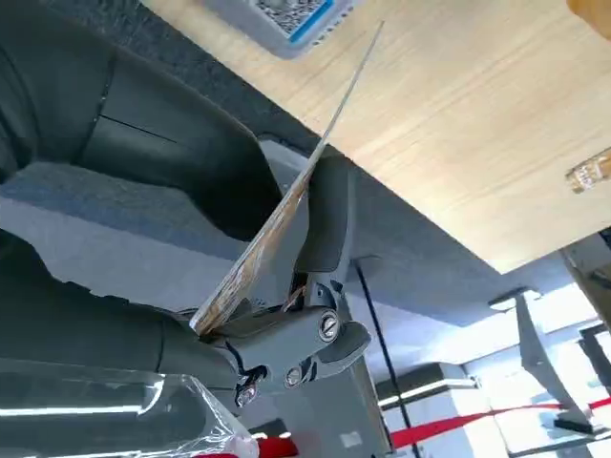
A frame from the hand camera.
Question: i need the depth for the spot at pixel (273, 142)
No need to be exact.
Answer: ~1.2 metres.

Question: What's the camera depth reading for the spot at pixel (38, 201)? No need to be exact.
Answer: ~1.3 metres.

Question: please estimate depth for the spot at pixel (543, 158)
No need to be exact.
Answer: ~0.3 metres.

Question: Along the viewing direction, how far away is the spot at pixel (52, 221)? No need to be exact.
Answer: ~1.4 metres.

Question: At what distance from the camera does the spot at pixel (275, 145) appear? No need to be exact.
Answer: ~1.2 metres.

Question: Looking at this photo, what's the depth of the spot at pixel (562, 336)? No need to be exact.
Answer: ~5.0 metres.

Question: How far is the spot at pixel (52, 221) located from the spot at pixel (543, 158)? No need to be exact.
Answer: ~1.5 metres.

